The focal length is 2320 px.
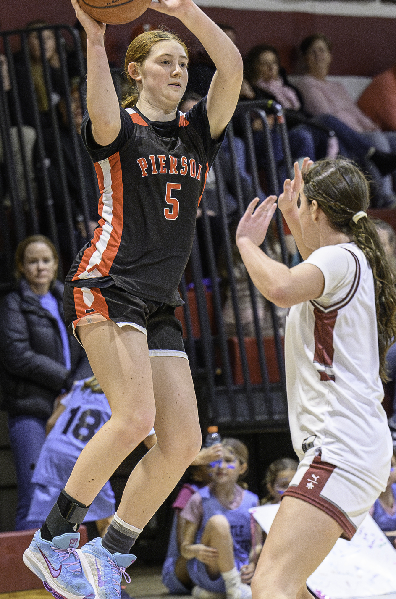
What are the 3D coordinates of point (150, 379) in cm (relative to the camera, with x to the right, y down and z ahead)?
(-14, 23, 670)

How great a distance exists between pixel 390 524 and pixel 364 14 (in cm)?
955

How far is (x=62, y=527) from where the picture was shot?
6.81 m

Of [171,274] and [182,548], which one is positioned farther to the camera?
[182,548]

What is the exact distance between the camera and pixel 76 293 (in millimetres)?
6863

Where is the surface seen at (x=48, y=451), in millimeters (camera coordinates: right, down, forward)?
(-769, 780, 11937)

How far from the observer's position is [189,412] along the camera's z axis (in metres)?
6.89

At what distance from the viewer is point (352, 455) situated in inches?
227

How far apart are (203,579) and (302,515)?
6.91 meters

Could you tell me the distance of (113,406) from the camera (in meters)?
6.66

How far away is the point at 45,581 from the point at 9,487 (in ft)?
31.4

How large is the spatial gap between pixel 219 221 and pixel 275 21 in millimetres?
6406

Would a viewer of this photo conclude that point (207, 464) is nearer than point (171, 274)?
No

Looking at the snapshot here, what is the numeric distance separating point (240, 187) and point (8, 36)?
1669 mm

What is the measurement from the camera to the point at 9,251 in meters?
13.5

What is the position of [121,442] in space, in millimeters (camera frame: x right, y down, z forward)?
(-219, 409, 6640)

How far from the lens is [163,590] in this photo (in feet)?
45.5

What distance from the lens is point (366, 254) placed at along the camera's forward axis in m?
6.11

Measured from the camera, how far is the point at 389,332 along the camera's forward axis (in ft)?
20.5

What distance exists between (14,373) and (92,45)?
651 cm

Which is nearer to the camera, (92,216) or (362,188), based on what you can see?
(362,188)
